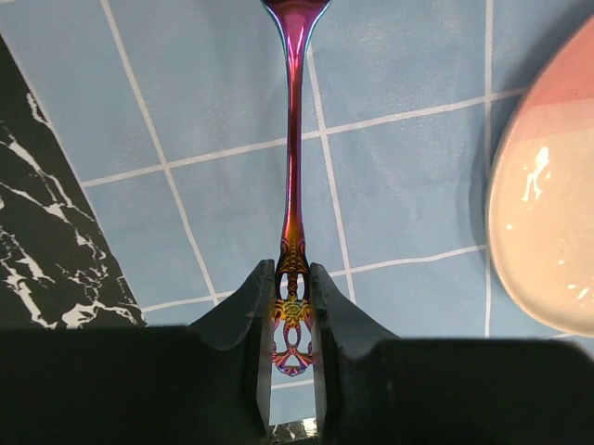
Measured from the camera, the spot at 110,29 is 6.2 inches away.
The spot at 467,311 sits 8.9 inches from the camera.
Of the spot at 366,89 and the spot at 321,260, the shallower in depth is the spot at 366,89.
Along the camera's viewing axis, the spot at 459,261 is 8.3 inches out.
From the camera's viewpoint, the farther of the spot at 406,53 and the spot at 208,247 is the spot at 208,247.
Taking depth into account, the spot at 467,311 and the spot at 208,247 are 6.5 inches apart.
